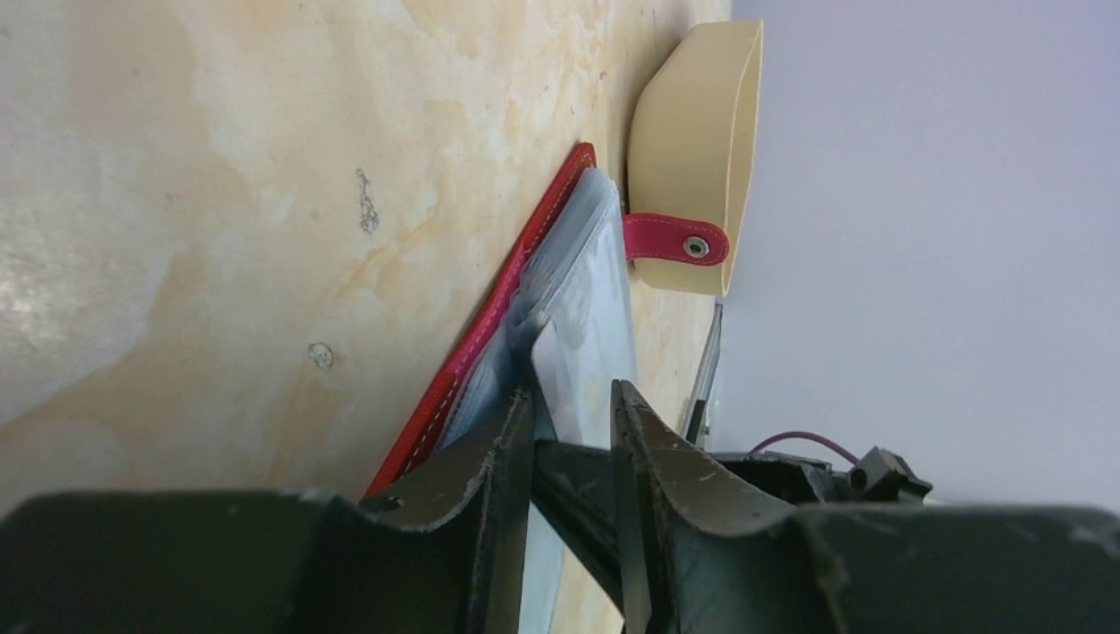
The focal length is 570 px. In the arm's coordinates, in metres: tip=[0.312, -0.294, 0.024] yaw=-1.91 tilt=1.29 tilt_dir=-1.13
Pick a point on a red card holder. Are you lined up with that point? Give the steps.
Red card holder: pixel (414, 445)
Spot straight below the gripper: (557, 389)
Gap right in the image ≈ -0.049 m
Gap up in the image ≈ 0.000 m
Image right, in the arm's axes = (cos(yaw), sin(yaw)) = (cos(-1.91), sin(-1.91)) = (-0.333, -0.943)
Image up, in the arm's axes = (-sin(yaw), cos(yaw)) = (0.943, -0.333)
Move = gap right * image right + gap up * image up = -0.049 * (-0.333, -0.943) + 0.000 * (0.943, -0.333) = (0.016, 0.046) m
Goal = tip + move = (0.312, -0.294) + (0.016, 0.046) = (0.328, -0.248) m
Distance to move = sqrt(0.016^2 + 0.046^2) = 0.049 m
Lined up (within 0.02 m)? 0.049 >= 0.02, so no
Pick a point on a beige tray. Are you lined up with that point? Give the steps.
Beige tray: pixel (690, 157)
Spot straight below the gripper: (557, 389)
Gap right in the image ≈ 0.094 m
Gap up in the image ≈ 0.072 m
Image right, in the arm's axes = (cos(yaw), sin(yaw)) = (cos(-1.91), sin(-1.91)) = (-0.333, -0.943)
Image up, in the arm's axes = (-sin(yaw), cos(yaw)) = (0.943, -0.333)
Move = gap right * image right + gap up * image up = 0.094 * (-0.333, -0.943) + 0.072 * (0.943, -0.333) = (0.037, -0.113) m
Goal = tip + move = (0.312, -0.294) + (0.037, -0.113) = (0.349, -0.407) m
Distance to move = sqrt(0.037^2 + (-0.113)^2) = 0.119 m
Lined up (within 0.02 m)? 0.119 >= 0.02, so no
